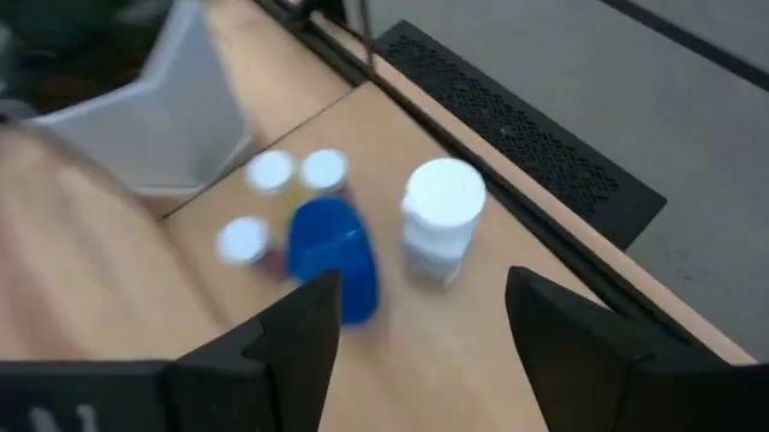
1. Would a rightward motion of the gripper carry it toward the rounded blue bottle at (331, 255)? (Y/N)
N
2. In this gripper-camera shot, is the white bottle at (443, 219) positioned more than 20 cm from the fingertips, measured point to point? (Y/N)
N
